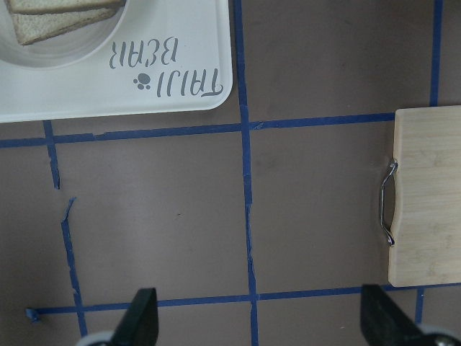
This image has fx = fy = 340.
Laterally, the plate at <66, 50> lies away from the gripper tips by 21.0 centimeters to the left.
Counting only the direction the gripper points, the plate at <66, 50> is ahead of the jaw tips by 25.8 centimeters.
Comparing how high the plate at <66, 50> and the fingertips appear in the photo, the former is higher.
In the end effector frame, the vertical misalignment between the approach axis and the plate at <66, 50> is 17.7 centimeters up.
